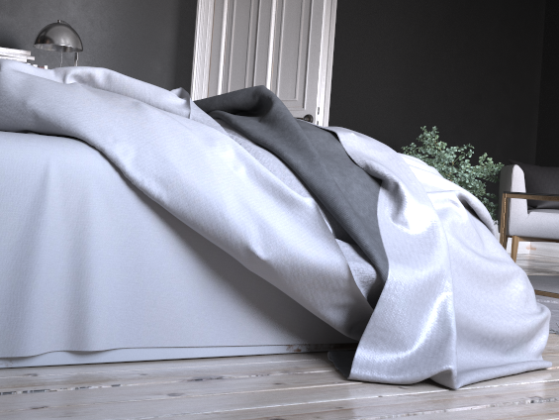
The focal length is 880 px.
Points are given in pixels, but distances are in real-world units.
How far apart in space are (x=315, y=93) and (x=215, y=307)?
3960 mm

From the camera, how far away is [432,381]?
7.98 feet

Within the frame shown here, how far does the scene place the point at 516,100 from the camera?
29.8ft

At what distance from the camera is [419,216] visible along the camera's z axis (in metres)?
2.58

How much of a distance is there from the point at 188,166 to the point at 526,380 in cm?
114

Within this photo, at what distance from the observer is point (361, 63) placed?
7833 millimetres

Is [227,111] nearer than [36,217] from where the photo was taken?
No

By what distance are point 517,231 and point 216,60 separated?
2657 millimetres

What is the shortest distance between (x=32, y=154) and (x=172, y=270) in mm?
507

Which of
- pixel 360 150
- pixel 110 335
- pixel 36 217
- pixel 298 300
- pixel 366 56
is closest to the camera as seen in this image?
pixel 36 217

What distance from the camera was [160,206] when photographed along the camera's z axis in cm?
234

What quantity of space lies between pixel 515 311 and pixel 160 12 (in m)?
4.52

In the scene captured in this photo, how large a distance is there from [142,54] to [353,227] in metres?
4.47

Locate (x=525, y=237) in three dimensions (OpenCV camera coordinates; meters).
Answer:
(1.87, 0.20, 6.88)

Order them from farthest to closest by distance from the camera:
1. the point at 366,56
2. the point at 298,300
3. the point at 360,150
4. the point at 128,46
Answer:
the point at 366,56, the point at 128,46, the point at 360,150, the point at 298,300

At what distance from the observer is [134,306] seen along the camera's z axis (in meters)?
2.32

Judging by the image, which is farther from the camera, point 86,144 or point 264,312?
point 264,312

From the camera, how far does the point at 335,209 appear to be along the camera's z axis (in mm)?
2436

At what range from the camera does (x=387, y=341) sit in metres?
2.39

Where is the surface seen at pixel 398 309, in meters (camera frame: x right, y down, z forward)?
(0.31, 0.26, 2.39)

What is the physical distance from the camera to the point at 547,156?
920 centimetres

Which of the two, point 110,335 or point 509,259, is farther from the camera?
point 509,259

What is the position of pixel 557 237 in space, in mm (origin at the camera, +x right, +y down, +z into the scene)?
(2090, 200, 6825)
